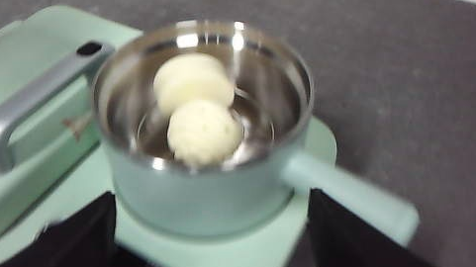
Can you tell me the distance from the gripper's fingers to the pot at 202,190?
A. 15.2 centimeters
B. 48.3 centimeters
C. 8.6 centimeters
D. 27.1 centimeters
-> A
